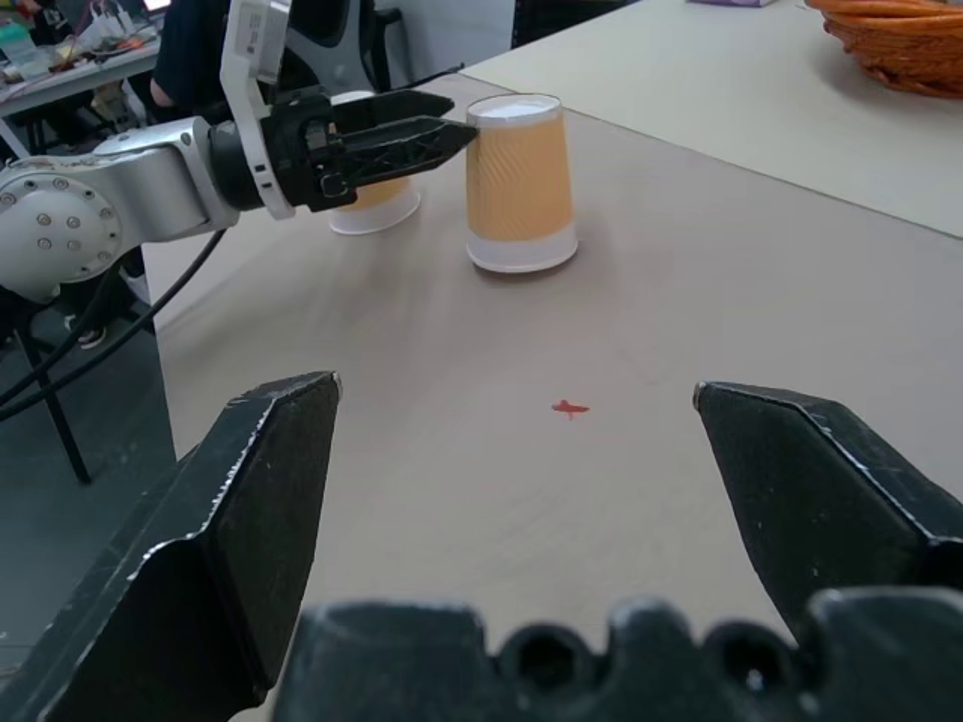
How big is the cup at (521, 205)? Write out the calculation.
Actual size ≈ 9.6 cm
Opposite edges: (518, 95), (523, 271)
Size in pixels = sqrt((523 - 518)^2 + (271 - 95)^2) = 176 px
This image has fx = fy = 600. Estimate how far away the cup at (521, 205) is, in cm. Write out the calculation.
Depth = focal length * actual size / size in pixels = 600 * 9.6 / 176 = 32.7 cm
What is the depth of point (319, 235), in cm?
46.0
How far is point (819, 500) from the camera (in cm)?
7.1
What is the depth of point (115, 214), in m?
0.307
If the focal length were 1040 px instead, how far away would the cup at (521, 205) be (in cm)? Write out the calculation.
Depth = focal length * actual size / size in pixels = 1040 * 9.6 / 176 = 56.7 cm
